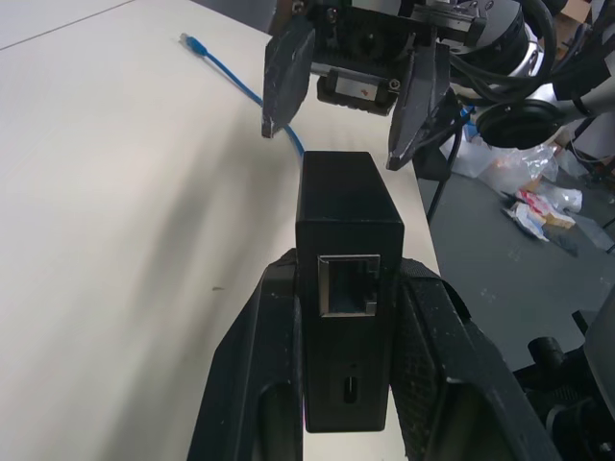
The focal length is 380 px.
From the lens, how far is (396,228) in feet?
0.240

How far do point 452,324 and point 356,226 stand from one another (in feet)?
0.080

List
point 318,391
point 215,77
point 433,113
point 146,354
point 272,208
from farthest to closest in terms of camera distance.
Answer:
point 215,77
point 272,208
point 146,354
point 433,113
point 318,391

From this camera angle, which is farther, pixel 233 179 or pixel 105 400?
pixel 233 179

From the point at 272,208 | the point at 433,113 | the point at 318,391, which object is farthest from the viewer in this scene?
the point at 272,208

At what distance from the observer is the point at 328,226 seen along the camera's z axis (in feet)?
0.240

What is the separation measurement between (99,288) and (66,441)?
0.228ft

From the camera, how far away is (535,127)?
0.317 meters

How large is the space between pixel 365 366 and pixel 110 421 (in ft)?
0.393

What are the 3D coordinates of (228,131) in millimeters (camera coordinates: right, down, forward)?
(-70, -89, 332)

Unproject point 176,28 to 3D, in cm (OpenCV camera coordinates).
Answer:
(-15.9, -24.7, 45.3)

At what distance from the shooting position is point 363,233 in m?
0.073

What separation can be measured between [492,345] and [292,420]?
0.035 metres

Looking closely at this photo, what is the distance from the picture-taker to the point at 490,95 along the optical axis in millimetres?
280

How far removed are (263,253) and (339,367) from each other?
167 millimetres

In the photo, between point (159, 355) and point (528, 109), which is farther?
point (528, 109)

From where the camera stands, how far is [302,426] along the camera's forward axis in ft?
0.214

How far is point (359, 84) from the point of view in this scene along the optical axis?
6.92 inches

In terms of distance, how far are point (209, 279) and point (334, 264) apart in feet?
0.499

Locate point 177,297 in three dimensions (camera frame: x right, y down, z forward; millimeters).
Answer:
(-68, 34, 197)

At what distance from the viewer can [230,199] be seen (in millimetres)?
268

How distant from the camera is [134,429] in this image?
0.147 m

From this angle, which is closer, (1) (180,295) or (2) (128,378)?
(2) (128,378)
